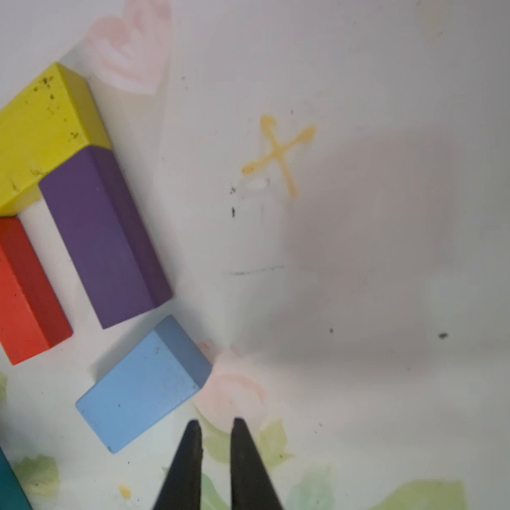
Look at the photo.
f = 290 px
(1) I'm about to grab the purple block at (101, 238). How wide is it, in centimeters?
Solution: I'd estimate 3.1 cm.
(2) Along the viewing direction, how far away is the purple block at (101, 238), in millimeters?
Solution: Roughly 107 mm.
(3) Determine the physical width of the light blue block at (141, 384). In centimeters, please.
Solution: Best guess: 2.7 cm.
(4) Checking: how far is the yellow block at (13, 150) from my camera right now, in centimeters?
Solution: Looks like 11.2 cm.
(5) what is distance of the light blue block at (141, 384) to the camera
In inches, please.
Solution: It's 4.6 in away.
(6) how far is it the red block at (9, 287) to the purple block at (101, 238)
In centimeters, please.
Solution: approx 5.7 cm
